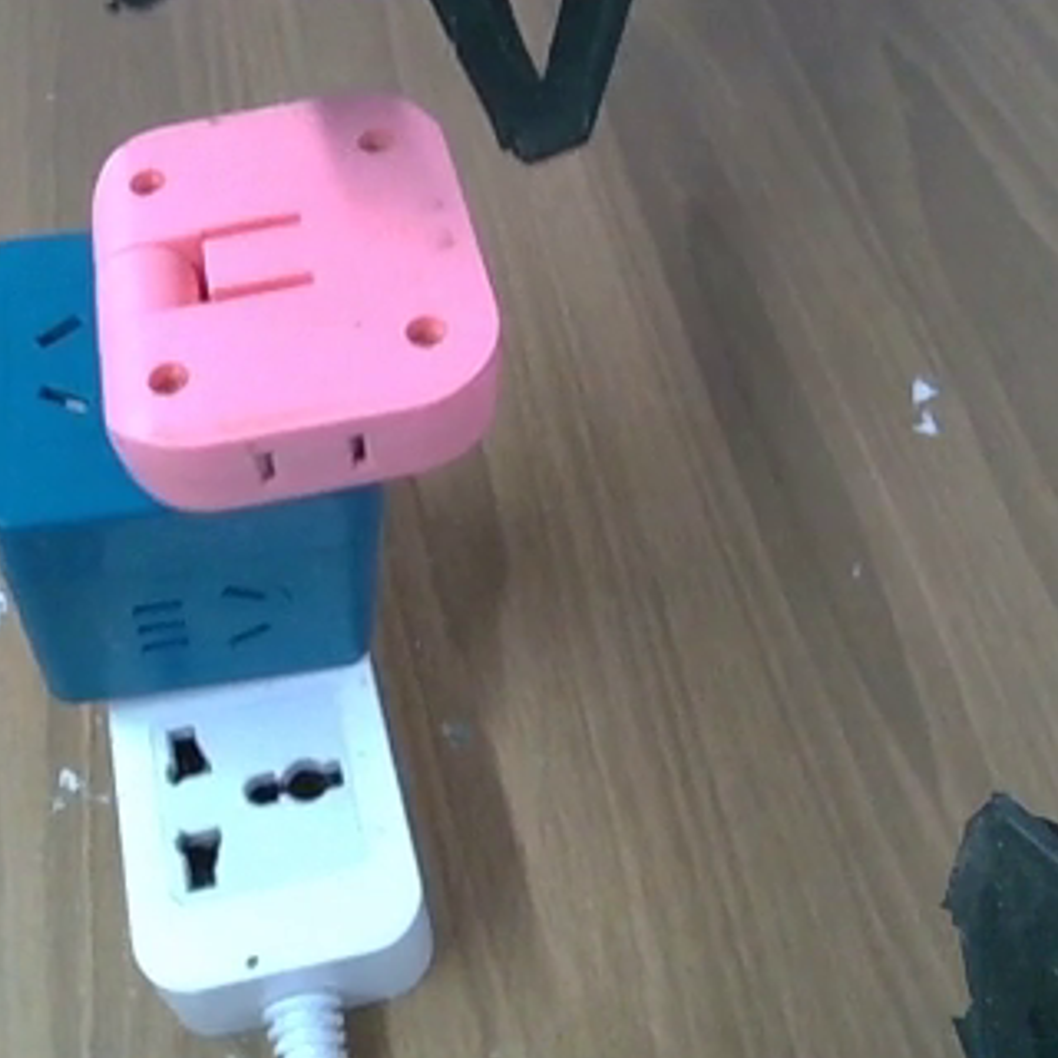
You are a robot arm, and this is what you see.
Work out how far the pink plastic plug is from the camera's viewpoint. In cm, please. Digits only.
18.2
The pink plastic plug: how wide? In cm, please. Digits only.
5.5
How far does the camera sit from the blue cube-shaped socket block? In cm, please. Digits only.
20.4
